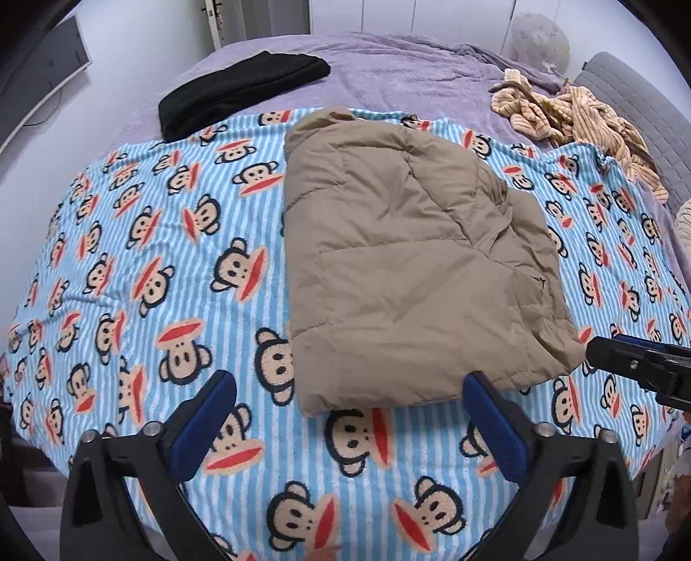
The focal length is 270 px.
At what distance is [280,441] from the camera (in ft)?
0.750

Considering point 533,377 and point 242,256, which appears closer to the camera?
point 533,377

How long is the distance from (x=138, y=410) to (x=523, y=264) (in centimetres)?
43.6

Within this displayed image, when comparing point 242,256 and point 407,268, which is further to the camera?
point 242,256

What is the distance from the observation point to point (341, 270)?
20.0cm

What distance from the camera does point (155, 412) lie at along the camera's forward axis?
214 mm

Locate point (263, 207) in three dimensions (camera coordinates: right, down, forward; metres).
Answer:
(-0.116, -0.120, 0.339)

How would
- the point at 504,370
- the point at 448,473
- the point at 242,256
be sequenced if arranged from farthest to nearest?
the point at 242,256, the point at 448,473, the point at 504,370

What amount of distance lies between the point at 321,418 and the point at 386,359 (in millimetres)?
118

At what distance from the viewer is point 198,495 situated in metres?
0.176

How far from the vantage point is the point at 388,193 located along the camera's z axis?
0.226 m

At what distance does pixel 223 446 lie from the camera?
0.728 feet

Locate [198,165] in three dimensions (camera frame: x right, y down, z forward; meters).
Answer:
(-0.262, -0.226, 0.374)

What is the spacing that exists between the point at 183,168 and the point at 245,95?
26.0cm

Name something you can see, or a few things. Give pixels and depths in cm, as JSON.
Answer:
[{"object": "monkey blanket", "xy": [130, 259], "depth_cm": 30.4}]

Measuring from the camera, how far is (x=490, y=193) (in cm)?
24.1

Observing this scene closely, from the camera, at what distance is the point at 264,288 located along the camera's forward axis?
0.299 m

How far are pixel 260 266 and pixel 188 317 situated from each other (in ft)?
0.359
